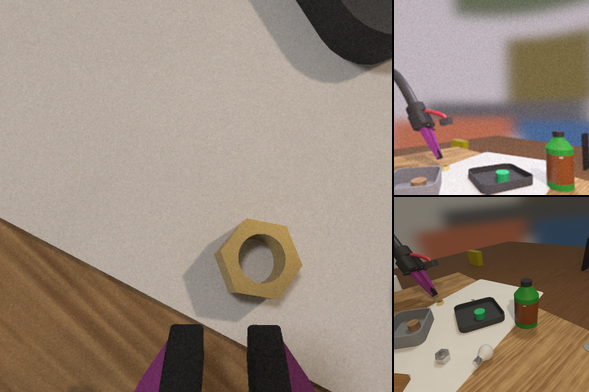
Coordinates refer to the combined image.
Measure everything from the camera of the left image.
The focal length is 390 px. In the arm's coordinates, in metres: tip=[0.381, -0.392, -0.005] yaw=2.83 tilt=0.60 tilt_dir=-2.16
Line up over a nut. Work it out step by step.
Nut: pixel (278, 251)
Going straight down, the gripper lands at: (207, 331)
Offset right in the image ≈ 0.023 m
Offset up in the image ≈ 0.029 m
Image right, in the arm's axes = (cos(yaw), sin(yaw)) = (cos(2.83), sin(2.83)) = (-0.952, 0.307)
Image up, in the arm's axes = (-sin(yaw), cos(yaw)) = (-0.307, -0.952)
Move = offset right · image right + offset up · image up = 0.023 · (-0.952, 0.307) + 0.029 · (-0.307, -0.952) = (-0.031, -0.021) m
Goal = tip + move = (0.381, -0.392) + (-0.031, -0.021) = (0.350, -0.413) m
Length of the move = √((-0.031)² + (-0.021)²) = 0.037 m
Lined up before moving (within 0.02 m)? 0.037 ≥ 0.02, so no
